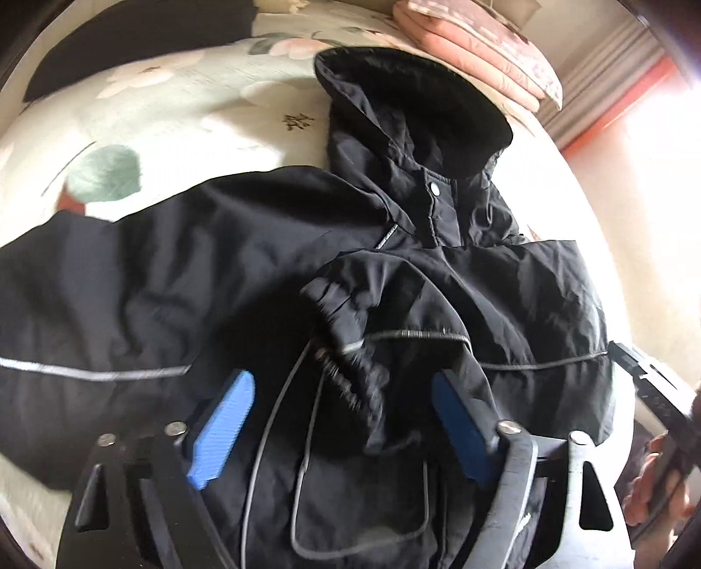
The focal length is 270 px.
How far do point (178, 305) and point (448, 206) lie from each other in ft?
0.801

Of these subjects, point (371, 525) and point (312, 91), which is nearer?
point (371, 525)

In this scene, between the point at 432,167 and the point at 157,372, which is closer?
the point at 157,372

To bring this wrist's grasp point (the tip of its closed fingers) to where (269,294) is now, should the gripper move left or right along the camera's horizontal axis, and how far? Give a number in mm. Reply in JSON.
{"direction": "left", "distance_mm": 45}

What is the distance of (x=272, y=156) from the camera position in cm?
25.2

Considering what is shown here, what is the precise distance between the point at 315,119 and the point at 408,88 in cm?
12.9

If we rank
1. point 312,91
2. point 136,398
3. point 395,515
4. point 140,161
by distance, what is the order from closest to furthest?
point 136,398
point 395,515
point 140,161
point 312,91

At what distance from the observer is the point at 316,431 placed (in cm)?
14.3

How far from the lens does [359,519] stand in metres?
0.129

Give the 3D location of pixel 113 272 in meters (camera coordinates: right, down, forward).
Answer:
(-0.146, -0.016, 0.124)

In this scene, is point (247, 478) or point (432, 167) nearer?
point (247, 478)

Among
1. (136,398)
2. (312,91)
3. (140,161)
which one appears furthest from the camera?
(312,91)

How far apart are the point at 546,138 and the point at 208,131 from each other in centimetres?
111.0

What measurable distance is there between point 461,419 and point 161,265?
17.4 cm

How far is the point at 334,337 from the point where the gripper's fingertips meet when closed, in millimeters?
17

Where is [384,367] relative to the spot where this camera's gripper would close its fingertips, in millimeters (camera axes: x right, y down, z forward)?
(21, 1, 6)

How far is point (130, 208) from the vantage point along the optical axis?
189 mm

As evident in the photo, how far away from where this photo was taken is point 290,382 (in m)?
0.148

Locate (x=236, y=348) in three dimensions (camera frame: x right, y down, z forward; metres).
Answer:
(-0.061, 0.028, 0.143)

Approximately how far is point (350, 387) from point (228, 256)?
10.6 cm

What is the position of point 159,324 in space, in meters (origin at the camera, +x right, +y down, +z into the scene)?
(-0.106, 0.015, 0.128)

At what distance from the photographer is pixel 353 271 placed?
0.144 m

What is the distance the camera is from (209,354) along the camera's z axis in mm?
137

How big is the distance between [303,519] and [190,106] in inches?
17.09

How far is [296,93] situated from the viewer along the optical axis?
296mm

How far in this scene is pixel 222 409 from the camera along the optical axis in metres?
0.076

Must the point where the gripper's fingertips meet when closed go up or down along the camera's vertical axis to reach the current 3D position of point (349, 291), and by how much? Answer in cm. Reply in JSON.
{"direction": "up", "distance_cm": 3.8}
